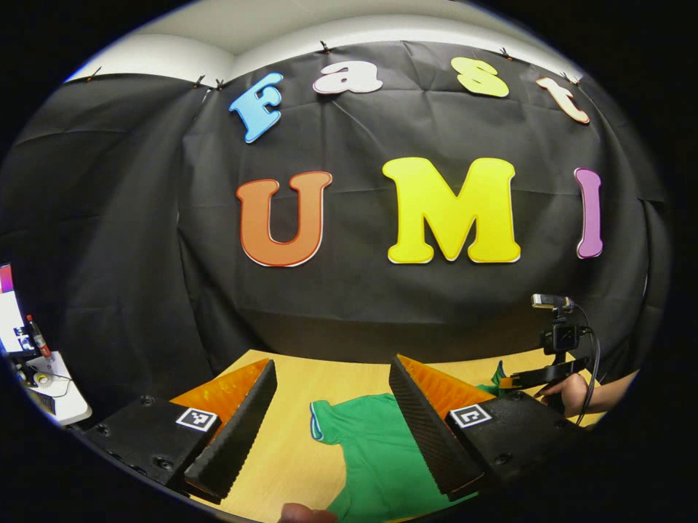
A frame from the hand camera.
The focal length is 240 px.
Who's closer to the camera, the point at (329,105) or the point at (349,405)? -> point at (349,405)
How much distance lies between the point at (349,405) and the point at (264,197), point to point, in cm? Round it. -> 70
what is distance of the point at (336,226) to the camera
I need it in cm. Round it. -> 60
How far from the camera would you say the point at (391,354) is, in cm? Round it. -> 60
